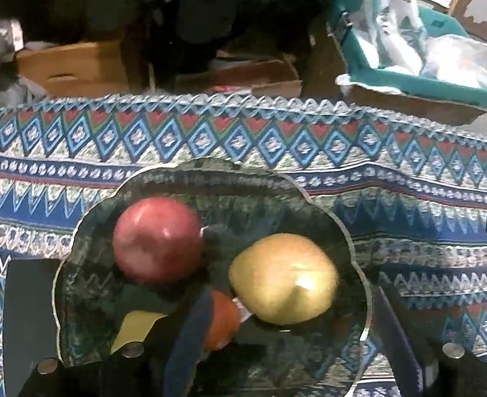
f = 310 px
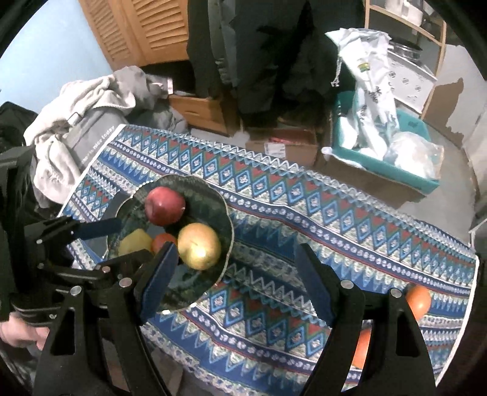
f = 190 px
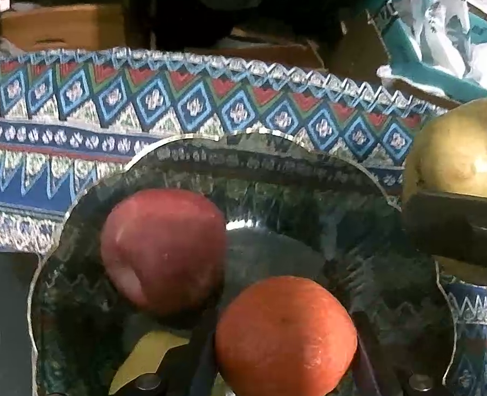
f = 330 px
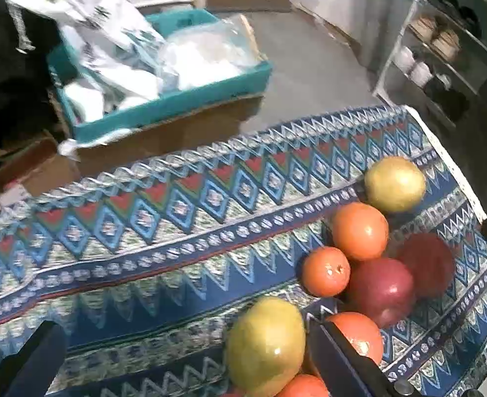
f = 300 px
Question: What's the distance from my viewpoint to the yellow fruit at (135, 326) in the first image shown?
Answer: Approximately 8.0 in

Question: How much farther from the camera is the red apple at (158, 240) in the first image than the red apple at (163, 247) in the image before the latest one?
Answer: 2.5 in

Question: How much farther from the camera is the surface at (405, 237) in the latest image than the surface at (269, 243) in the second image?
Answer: 3.1 in

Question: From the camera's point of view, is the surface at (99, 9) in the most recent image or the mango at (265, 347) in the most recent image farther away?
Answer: The surface at (99, 9) in the most recent image

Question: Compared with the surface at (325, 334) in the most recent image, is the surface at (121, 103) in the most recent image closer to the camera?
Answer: No

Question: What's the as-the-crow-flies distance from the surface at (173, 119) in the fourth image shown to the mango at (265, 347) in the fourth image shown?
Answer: Approximately 14.3 in

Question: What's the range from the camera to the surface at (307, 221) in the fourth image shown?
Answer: Approximately 12.8 in

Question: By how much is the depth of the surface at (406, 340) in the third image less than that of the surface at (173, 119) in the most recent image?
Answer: 10.8 in

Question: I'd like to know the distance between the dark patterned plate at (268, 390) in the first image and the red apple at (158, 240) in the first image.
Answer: Approximately 5.9 in

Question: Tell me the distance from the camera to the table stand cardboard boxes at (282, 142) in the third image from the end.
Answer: Approximately 26.4 in

